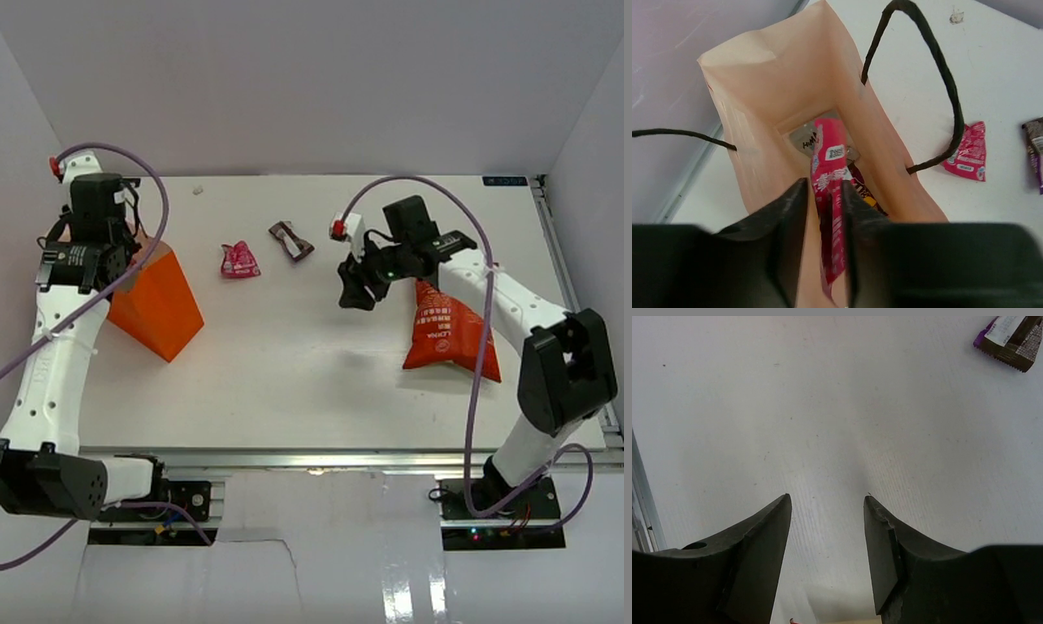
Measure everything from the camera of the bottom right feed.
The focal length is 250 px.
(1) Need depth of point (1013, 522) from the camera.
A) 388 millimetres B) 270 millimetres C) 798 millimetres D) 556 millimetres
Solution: B)
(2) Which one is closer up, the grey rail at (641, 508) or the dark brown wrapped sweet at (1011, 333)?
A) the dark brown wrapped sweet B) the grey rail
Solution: A)
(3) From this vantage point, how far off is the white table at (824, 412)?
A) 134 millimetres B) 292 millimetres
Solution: B)
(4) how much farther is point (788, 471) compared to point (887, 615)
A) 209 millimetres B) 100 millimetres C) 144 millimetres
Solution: A)
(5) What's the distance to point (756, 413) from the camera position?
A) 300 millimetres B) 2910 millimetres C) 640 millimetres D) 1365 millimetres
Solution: A)
